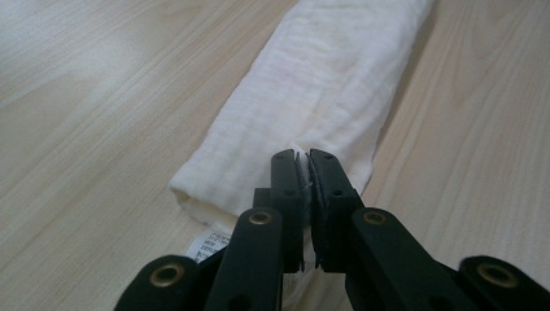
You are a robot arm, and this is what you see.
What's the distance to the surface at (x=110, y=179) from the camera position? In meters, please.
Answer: Approx. 0.123 m
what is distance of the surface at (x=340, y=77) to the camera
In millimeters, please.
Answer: Approx. 137 mm
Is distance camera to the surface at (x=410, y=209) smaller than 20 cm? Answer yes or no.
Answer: Yes
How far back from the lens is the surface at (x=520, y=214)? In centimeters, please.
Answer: Approx. 11.6 cm
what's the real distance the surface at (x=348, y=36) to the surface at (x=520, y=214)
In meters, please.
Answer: Approx. 0.119 m
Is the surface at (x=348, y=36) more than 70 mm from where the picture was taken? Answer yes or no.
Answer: Yes
